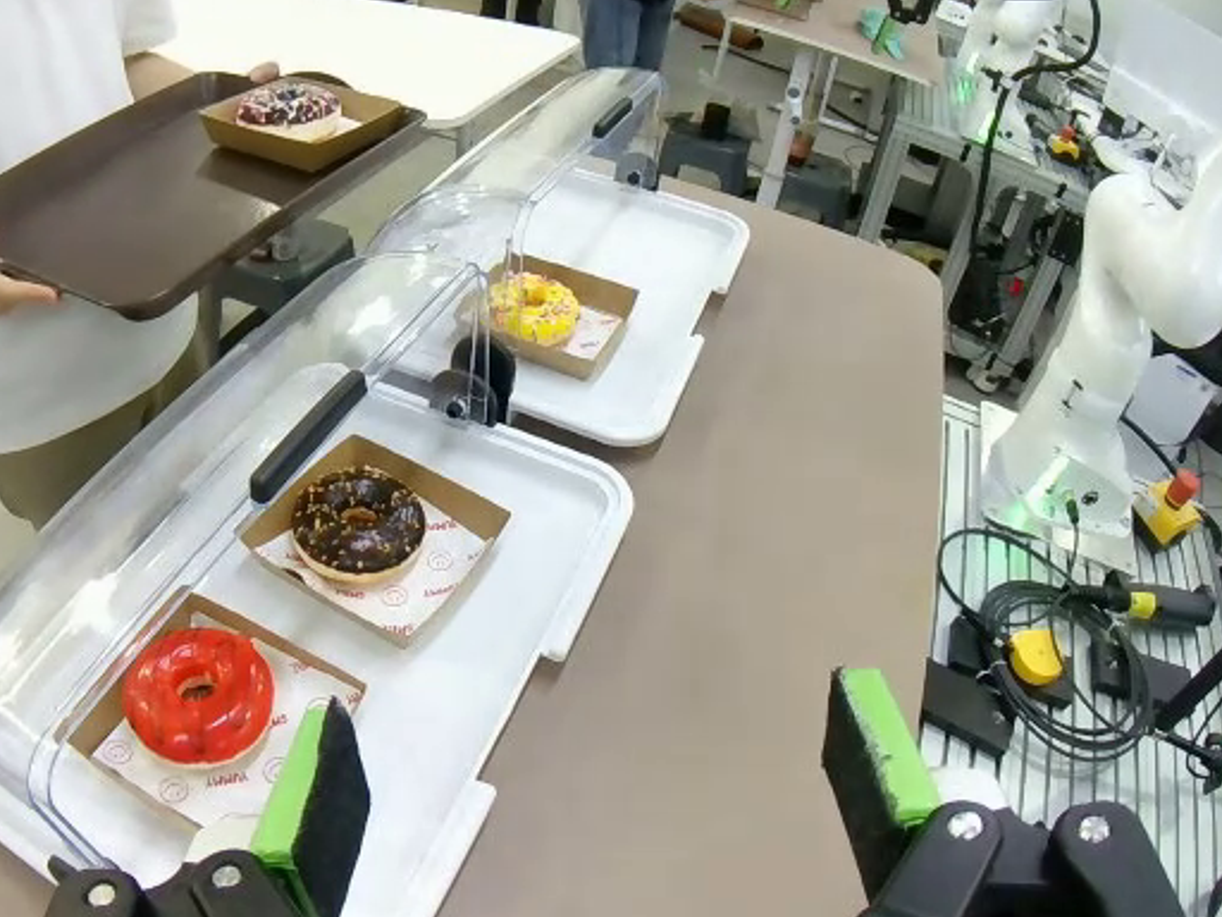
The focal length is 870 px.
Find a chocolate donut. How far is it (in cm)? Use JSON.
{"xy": [356, 524], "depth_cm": 58.1}
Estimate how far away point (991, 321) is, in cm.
242.7
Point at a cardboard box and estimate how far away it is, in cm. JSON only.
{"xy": [399, 607], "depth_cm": 55.5}
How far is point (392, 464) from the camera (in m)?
0.627
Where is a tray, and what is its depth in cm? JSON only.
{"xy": [75, 223], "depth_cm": 54.9}
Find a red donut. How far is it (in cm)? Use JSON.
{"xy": [196, 696], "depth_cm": 46.8}
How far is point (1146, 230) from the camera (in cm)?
68.4
